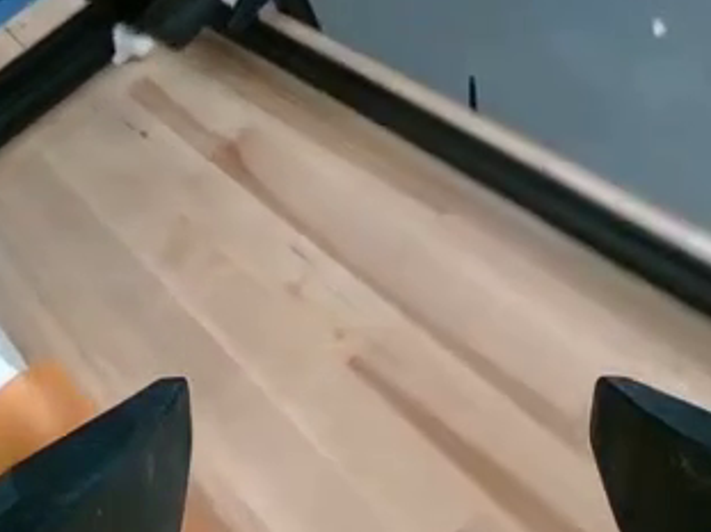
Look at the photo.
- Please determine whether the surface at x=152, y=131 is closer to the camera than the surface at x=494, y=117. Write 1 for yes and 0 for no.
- 1
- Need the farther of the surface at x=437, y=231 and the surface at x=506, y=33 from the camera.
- The surface at x=506, y=33, I'd say.
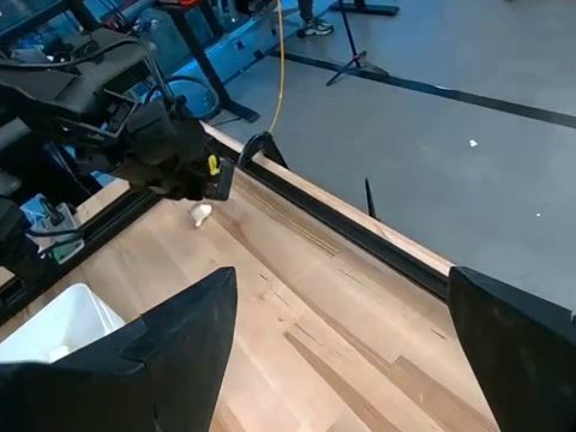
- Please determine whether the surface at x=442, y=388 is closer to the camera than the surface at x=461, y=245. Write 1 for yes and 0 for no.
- 1
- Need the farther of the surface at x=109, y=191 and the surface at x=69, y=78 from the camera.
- The surface at x=109, y=191, I'd say.
